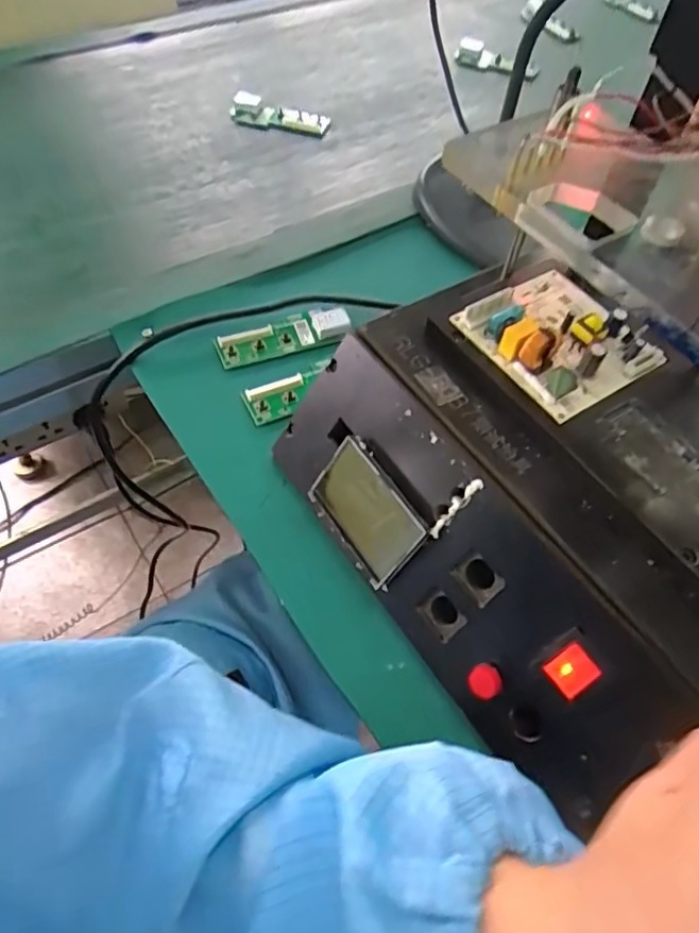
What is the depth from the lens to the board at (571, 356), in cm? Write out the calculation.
Edges: (450, 318), (666, 362)
Physical size across the line of sight ≈ 12.1 cm
Apparent size = √((666 − 450)² + (362 − 318)²) = 220 px
Focal length ≈ 630 px
Depth = focal length × physical size / apparent size = 630 × 12.1 / 220 = 34.6 cm
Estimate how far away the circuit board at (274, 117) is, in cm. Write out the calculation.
Edges: (232, 104), (327, 132)
Physical size across the line of sight ≈ 10.3 cm
Apparent size = √((327 − 232)² + (132 − 104)²) = 99 px
Depth = focal length × physical size / apparent size = 630 × 10.3 / 99 = 65.5 cm
